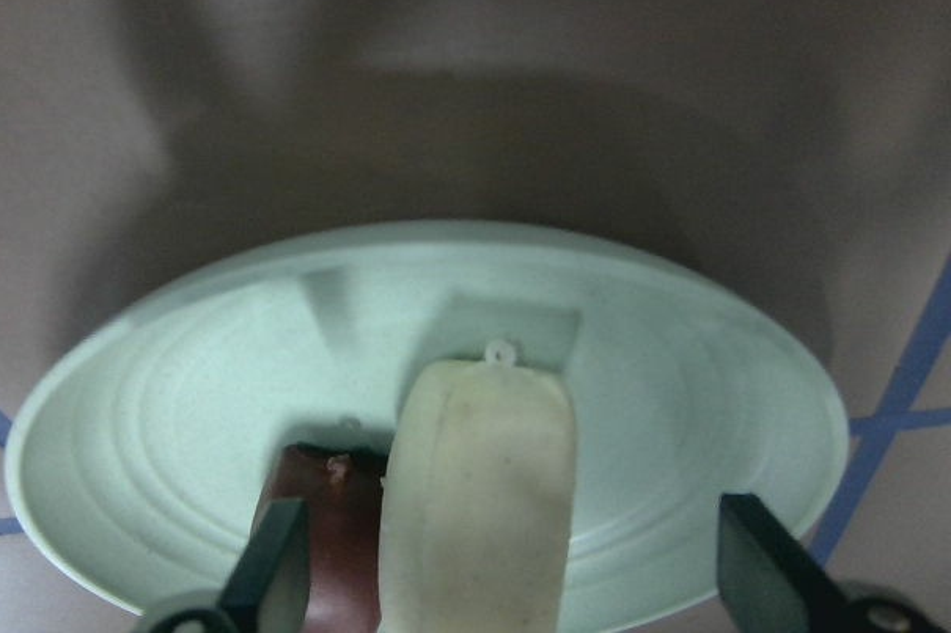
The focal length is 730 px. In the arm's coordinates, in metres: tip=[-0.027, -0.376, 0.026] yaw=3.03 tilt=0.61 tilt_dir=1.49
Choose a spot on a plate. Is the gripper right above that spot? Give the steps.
Plate: at (145, 443)
Where the gripper would land: (508, 520)
Gap right in the image ≈ -0.091 m
Gap up in the image ≈ -0.009 m (as if seen from straight overhead; perspective puts the point's pixel above the landing spot)
Image right, in the arm's axes = (cos(yaw), sin(yaw)) = (cos(3.03), sin(3.03)) = (-0.994, 0.111)
Image up, in the arm's axes = (-sin(yaw), cos(yaw)) = (-0.111, -0.994)
Move = gap right × image right + gap up × image up = -0.091 × (-0.994, 0.111) + (-0.009) × (-0.111, -0.994) = (0.091, -0.001) m
New position = tip + move = (-0.027, -0.376) + (0.091, -0.001) = (0.064, -0.377) m
Length of the move = √(0.091² + (-0.001)²) = 0.091 m
Lined up (within 0.02 m)? 0.091 ≥ 0.02, so no
